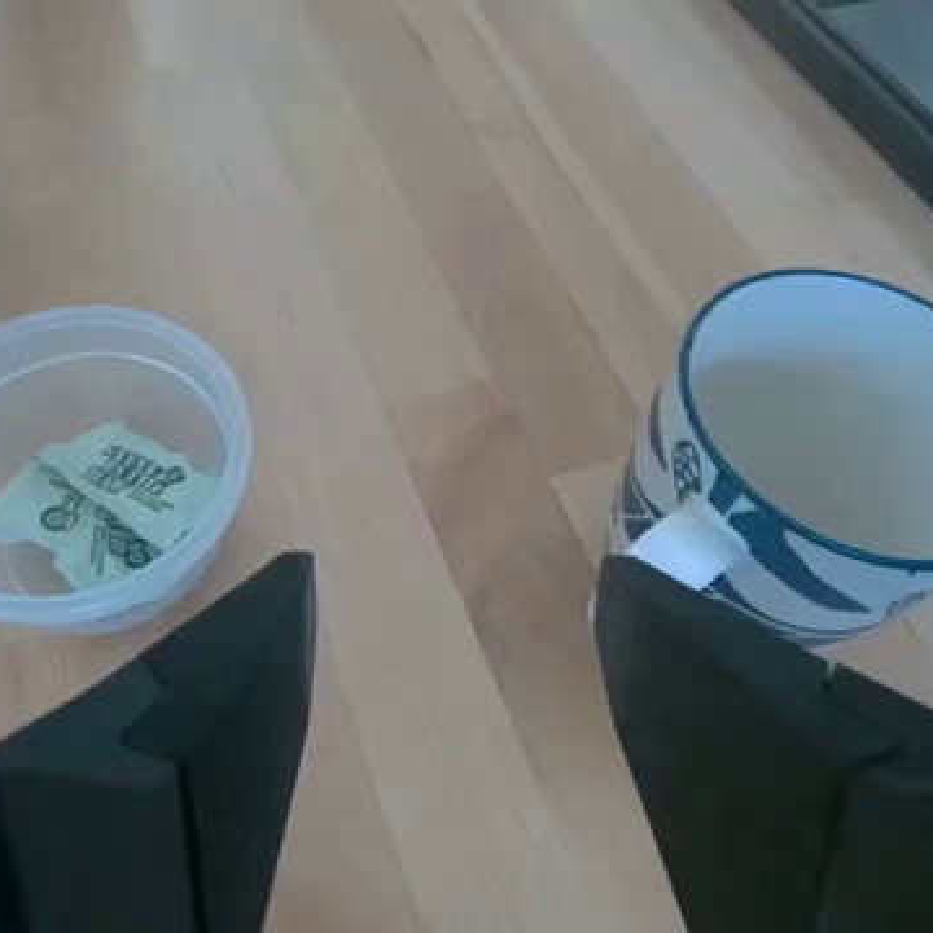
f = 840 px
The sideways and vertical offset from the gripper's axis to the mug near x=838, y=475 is 11.9 cm right and 2.9 cm down.
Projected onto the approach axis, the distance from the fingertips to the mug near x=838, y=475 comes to 12.4 cm.
